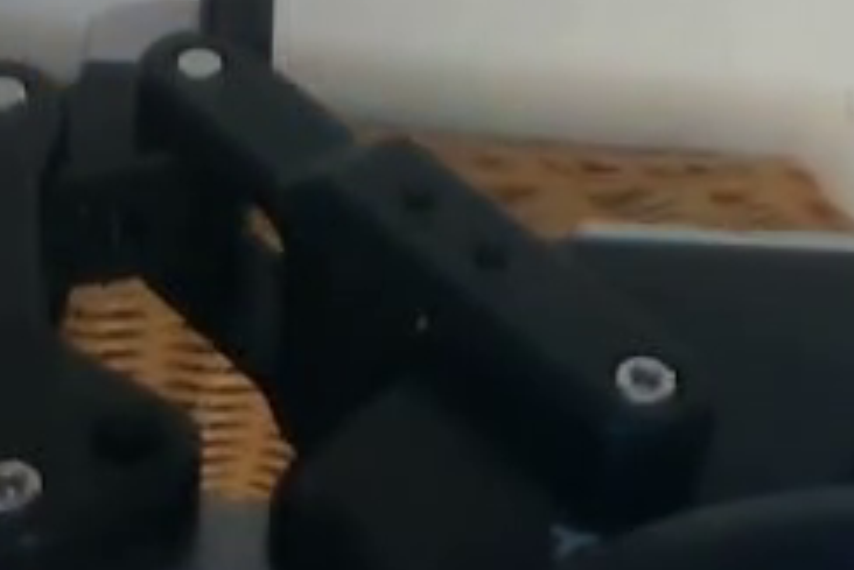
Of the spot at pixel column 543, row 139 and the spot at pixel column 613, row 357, the spot at pixel column 543, row 139 is lower.
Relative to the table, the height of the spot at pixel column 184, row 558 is 9.0 inches.
